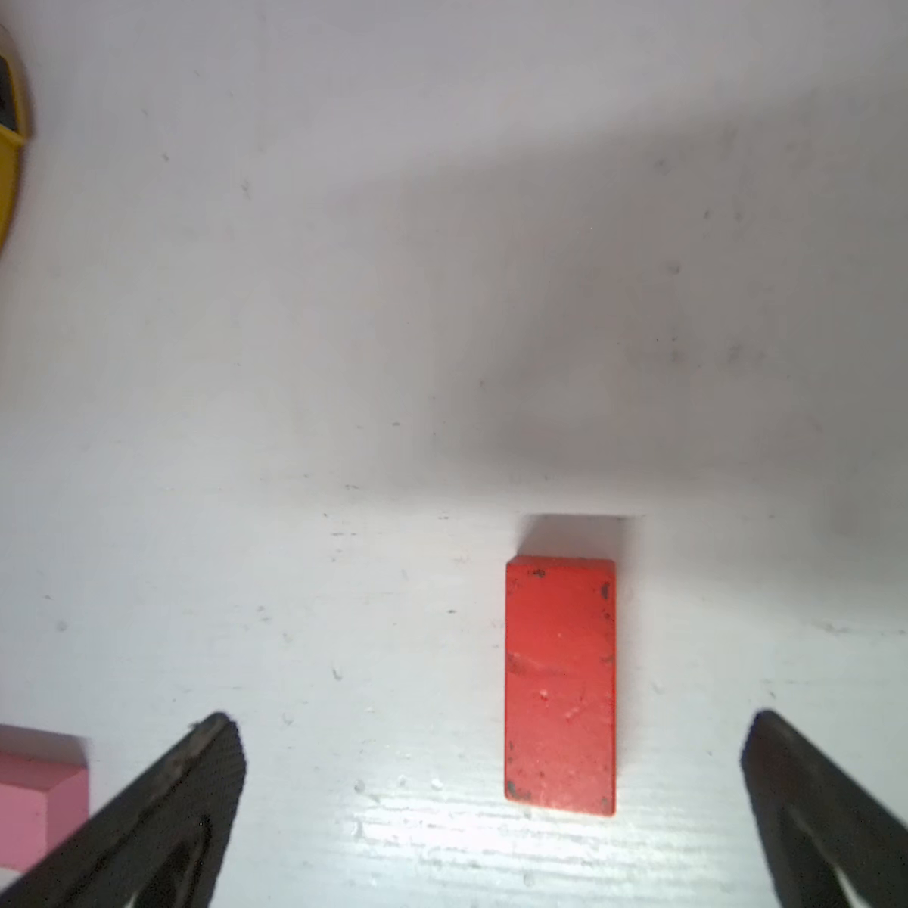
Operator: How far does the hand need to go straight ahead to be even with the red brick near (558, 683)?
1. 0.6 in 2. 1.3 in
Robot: 2
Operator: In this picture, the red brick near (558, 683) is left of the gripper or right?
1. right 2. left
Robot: 1
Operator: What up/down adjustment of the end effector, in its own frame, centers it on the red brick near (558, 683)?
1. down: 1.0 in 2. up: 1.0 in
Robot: 1
